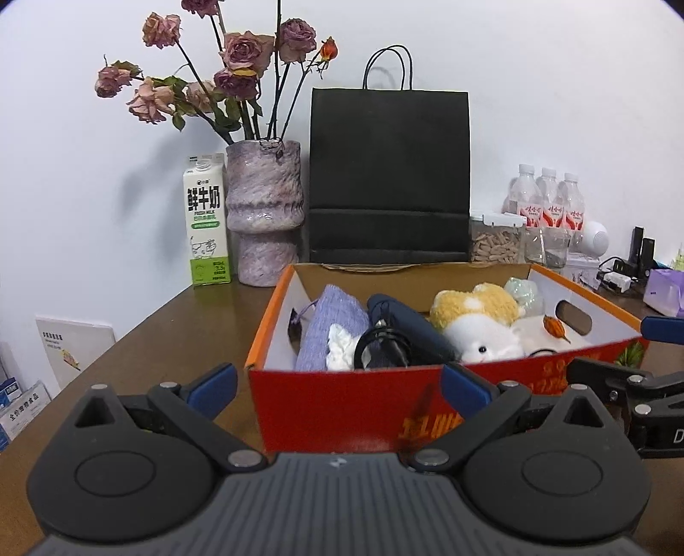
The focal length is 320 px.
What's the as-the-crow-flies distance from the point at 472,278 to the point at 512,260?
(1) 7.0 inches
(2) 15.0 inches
(1)
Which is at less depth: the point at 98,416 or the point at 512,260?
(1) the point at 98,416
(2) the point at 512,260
(1)
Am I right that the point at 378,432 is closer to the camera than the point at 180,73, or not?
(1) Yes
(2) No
(1)
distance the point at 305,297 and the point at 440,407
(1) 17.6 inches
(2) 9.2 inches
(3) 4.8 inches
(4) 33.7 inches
(2)
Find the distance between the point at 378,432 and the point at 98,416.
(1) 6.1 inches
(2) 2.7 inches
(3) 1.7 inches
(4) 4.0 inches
(1)
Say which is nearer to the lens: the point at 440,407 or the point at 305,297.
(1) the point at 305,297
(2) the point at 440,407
(2)
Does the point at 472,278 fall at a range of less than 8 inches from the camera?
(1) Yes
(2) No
(2)
